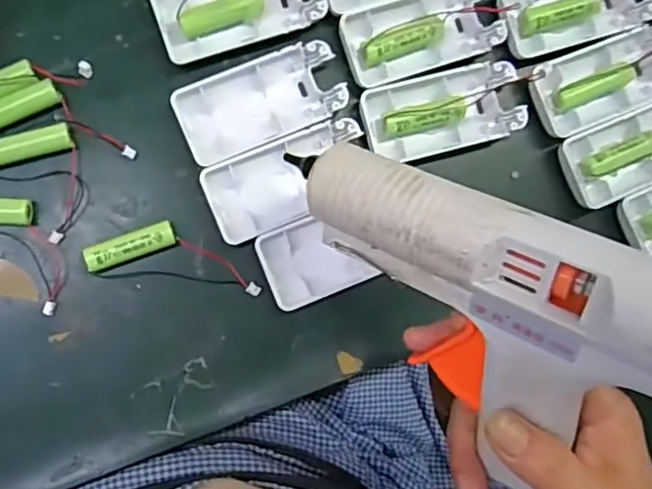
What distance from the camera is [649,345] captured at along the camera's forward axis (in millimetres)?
221

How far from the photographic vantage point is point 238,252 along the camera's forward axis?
0.352 m

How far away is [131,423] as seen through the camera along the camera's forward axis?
33.9cm

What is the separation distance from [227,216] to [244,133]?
0.051 meters

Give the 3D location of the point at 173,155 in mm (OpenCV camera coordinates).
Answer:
(-87, -50, 350)

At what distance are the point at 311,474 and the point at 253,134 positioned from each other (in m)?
0.205

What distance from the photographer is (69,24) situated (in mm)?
347

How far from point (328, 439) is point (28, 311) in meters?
0.208

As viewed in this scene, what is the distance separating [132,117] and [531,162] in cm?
24.1

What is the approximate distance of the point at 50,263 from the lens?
336 millimetres

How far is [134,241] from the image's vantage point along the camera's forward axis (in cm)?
33.4

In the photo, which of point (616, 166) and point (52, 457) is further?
point (616, 166)

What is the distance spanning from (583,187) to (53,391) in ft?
1.073

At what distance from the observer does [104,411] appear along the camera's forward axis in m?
0.338

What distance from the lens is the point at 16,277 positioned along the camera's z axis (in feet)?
1.094

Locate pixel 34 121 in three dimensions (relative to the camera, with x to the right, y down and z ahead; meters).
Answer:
(-0.163, -0.069, 0.337)

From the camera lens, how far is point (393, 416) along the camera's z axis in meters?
0.462

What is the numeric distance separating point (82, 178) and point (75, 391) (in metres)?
0.119

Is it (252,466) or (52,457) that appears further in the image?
(252,466)

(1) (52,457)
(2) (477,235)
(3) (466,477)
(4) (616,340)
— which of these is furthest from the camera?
(1) (52,457)

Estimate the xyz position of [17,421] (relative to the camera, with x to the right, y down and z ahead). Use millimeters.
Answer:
(-170, 97, 329)

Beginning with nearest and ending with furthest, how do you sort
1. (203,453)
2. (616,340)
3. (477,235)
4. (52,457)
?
(616,340)
(477,235)
(52,457)
(203,453)

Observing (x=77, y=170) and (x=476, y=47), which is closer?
(x=77, y=170)
